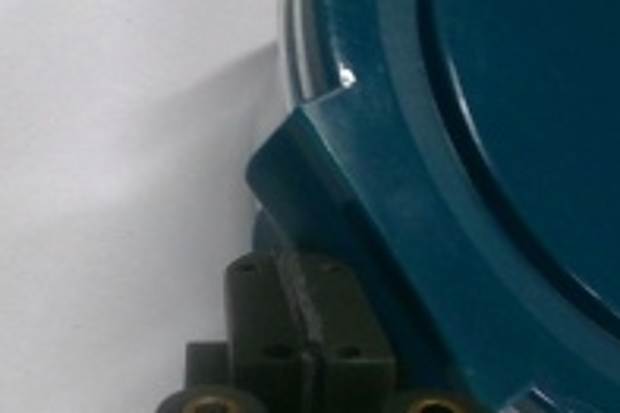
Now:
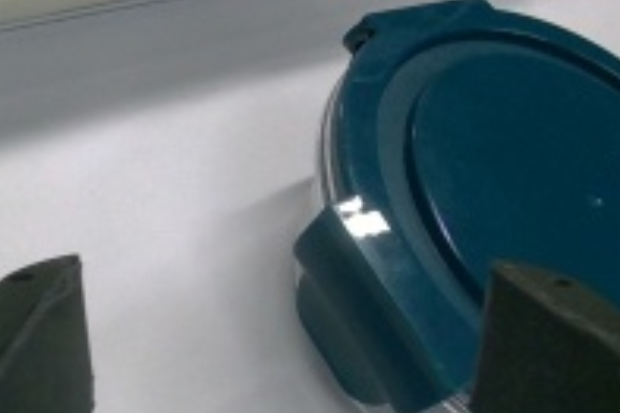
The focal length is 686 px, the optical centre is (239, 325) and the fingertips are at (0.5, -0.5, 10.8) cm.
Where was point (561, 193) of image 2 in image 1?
out of view
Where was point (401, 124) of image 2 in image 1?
out of view
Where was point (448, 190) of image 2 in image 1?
[481, 67]
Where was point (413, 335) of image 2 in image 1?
[434, 321]
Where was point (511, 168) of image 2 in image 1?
[575, 32]
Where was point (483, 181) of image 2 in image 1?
[534, 54]
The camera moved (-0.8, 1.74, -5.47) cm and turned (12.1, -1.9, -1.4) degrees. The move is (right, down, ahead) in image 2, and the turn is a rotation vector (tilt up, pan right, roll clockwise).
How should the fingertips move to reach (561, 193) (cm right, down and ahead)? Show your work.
In image 1: out of view, so can't triangulate
Depth ≈ 18.0 cm
Right of the camera = (x − centre x) × depth ÷ focal length = (561 − 239) × 18.0 ÷ 686 = 8.4 cm
Down from the camera = (y − centre y) × depth ÷ focal length = (193 − 325) × 18.0 ÷ 686 = -3.5 cm
From the fingertips = (right, down, depth) − fingertips = (8.4, -3.5, 18.0) − (0.5, -0.5, 10.8) = (7.9, -3.0, 7.2) cm
Would closing now pinch that exact spot? no
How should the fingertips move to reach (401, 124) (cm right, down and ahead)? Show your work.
In image 1: out of view, so can't triangulate
Depth ≈ 17.3 cm
Right of the camera = (x − centre x) × depth ÷ focal length = (401 − 239) × 17.3 ÷ 686 = 4.1 cm
Down from the camera = (y − centre y) × depth ÷ focal length = (124 − 325) × 17.3 ÷ 686 = -5.1 cm
From the fingertips = (right, down, depth) − fingertips = (4.1, -5.1, 17.3) − (0.5, -0.5, 10.8) = (3.6, -4.6, 6.5) cm
Would closing now pinch that exact spot? no
